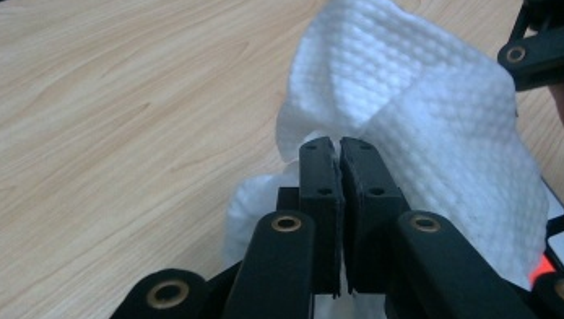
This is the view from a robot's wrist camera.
From the camera's viewpoint, the farther of the point at x=296, y=246 and the point at x=124, y=36 is the point at x=124, y=36.
Of the point at x=125, y=82 and the point at x=77, y=171, the lower depth value goes to the point at x=77, y=171.
The point at x=125, y=82 and the point at x=290, y=4 sit about seventeen centimetres from each other.
The point at x=403, y=248 and the point at x=4, y=157 are twenty-five centimetres apart.
The z-distance from the camera to the point at x=403, y=248 is six centimetres.
From the camera's viewpoint, the farther of the point at x=290, y=4 and the point at x=4, y=157 is the point at x=290, y=4.
